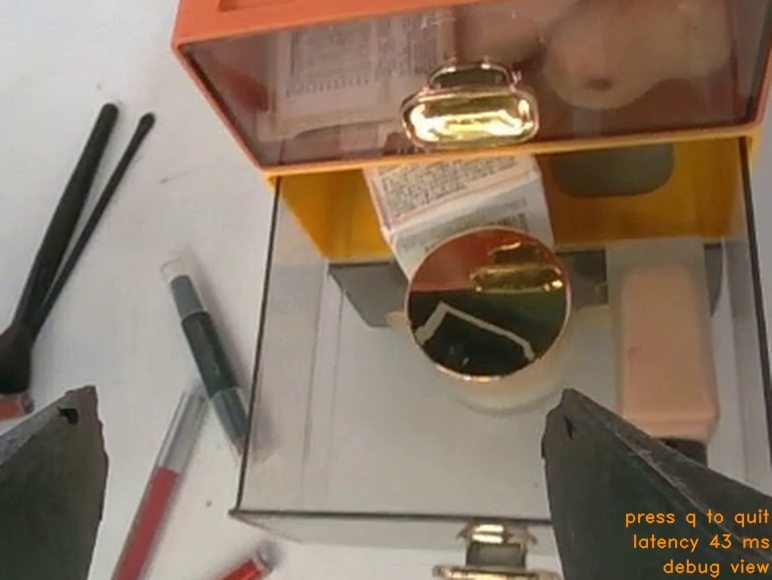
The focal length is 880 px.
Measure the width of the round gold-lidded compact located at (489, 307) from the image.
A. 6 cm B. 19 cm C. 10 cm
A
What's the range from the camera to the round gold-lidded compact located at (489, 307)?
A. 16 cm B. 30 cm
B
